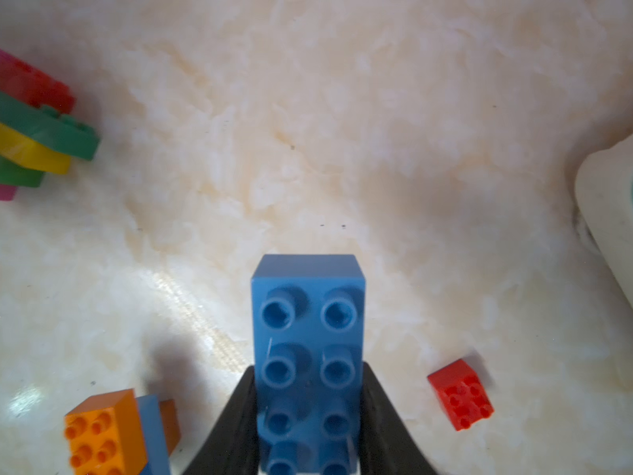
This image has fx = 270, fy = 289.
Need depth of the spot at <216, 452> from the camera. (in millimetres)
61 millimeters
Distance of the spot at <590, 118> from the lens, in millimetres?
219 millimeters
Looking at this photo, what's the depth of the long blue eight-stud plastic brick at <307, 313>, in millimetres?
78 millimeters
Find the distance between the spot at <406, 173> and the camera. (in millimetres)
216 millimeters
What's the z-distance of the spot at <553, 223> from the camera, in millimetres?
219 millimeters
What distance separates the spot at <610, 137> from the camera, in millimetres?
219 millimeters
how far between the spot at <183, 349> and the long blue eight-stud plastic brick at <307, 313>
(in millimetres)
184 millimeters
